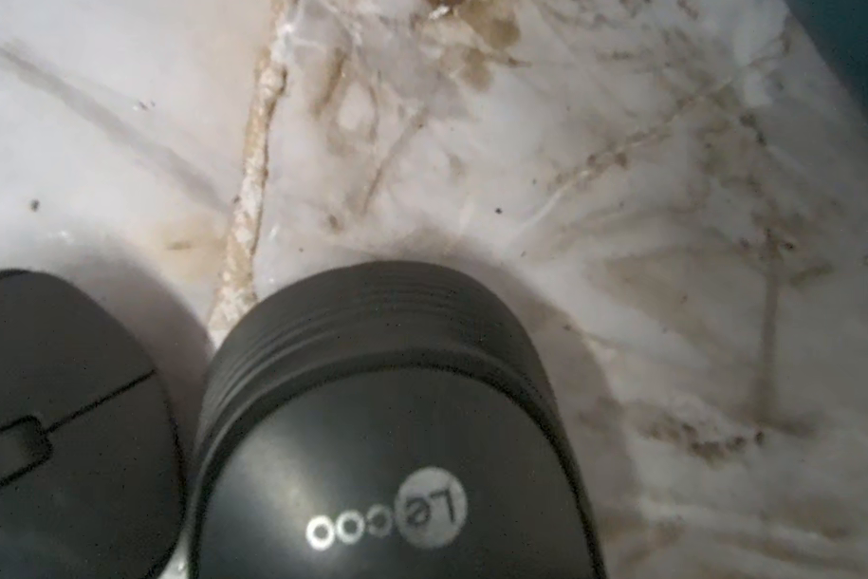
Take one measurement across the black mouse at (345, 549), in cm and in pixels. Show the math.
Physical span ≈ 5.5 cm
Edge pixels: (190, 551), (599, 547)
Apparent span = √((599 - 190)² + (551 - 547)²) = 409 px
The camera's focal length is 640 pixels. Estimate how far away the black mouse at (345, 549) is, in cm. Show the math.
Depth = focal length × physical span / apparent span = 640 × 5.5 / 409 = 8.6 cm
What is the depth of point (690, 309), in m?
0.116
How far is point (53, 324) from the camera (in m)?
0.097
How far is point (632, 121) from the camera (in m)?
0.120
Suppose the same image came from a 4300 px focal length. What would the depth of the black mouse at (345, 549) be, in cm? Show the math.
Depth = focal length × physical span / apparent span = 4300 × 5.5 / 409 = 57.8 cm
